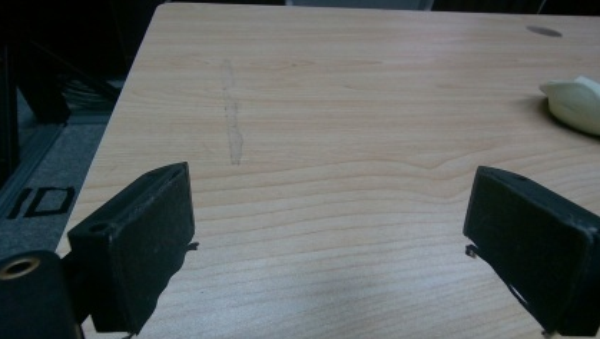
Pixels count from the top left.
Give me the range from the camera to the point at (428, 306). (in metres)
0.129
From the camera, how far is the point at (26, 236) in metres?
0.738
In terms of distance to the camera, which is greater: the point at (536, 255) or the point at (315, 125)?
point at (315, 125)
